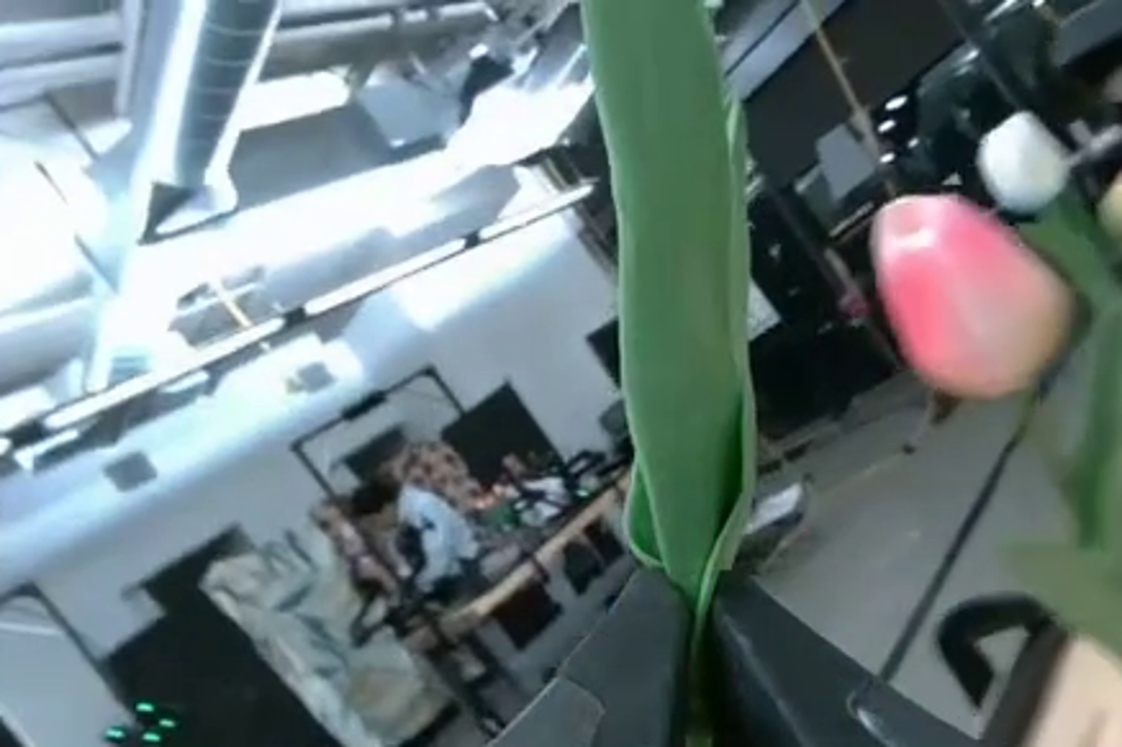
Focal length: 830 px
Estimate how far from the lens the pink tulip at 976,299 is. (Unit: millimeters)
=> roughly 180 millimeters
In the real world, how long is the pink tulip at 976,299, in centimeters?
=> roughly 5.1 centimeters
